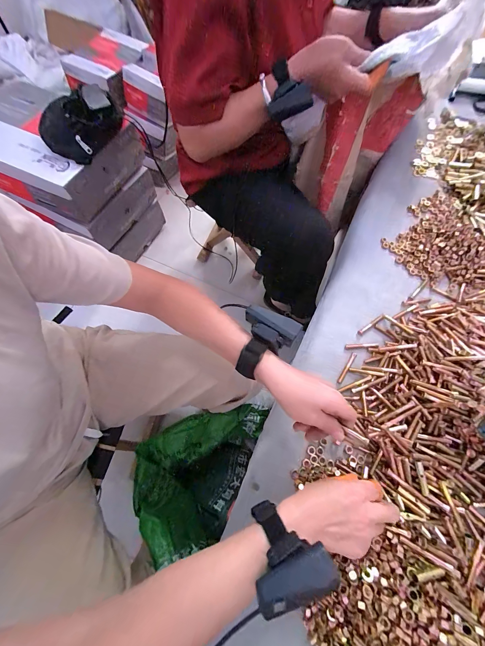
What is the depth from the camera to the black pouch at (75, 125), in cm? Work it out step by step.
Edge pixels: (107, 92), (53, 152)
True size across the view ≈ 20.6 cm
Apparent size = sqrt((107 - 53)^2 + (152 - 92)^2) = 81 px
Focal length ≈ 270 px
Distance from the camera = focal length * true size / apparent size = 270 * 20.6 / 81 = 68.7 cm
